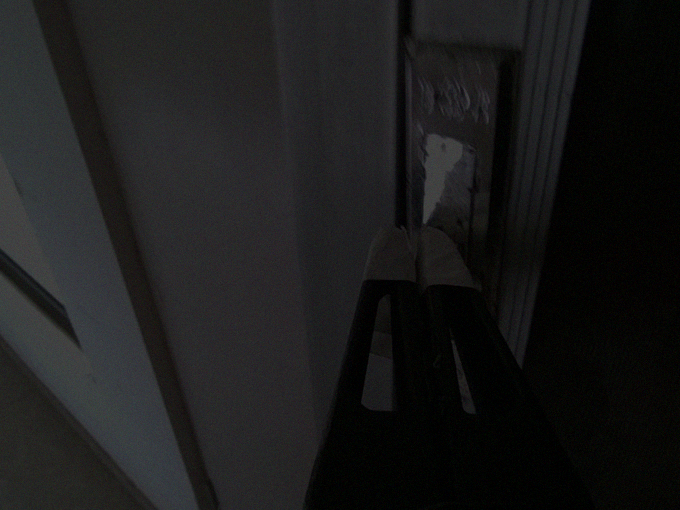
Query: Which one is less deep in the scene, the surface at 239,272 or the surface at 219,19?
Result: The surface at 219,19.
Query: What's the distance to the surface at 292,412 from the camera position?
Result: About 67.2 centimeters.
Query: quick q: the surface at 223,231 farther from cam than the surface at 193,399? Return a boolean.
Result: False
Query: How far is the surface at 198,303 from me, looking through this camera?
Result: About 69.8 centimeters.
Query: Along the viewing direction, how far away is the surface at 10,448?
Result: About 177.5 centimeters.
